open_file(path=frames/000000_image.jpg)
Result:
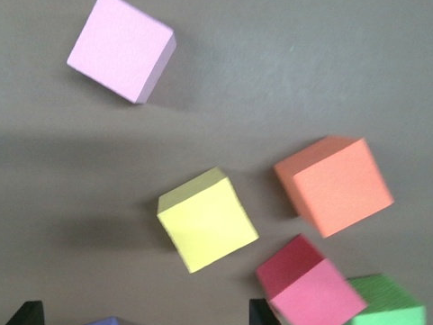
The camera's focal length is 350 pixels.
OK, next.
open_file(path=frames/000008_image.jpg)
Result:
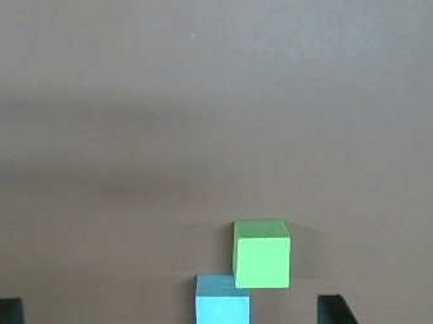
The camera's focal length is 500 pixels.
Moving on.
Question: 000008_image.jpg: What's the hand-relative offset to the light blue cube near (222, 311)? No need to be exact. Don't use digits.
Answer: Thirty-five millimetres to the right, two hundred three millimetres down, three hundred eighty-one millimetres forward.

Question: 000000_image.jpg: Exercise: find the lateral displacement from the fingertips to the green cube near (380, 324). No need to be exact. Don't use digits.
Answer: One hundred ninety-five millimetres to the right.

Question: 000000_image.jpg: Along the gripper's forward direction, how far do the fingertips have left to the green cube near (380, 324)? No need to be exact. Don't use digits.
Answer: One hundred twenty-six millimetres.

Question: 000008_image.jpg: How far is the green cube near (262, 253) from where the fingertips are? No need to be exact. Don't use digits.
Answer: Four hundred seven millimetres.

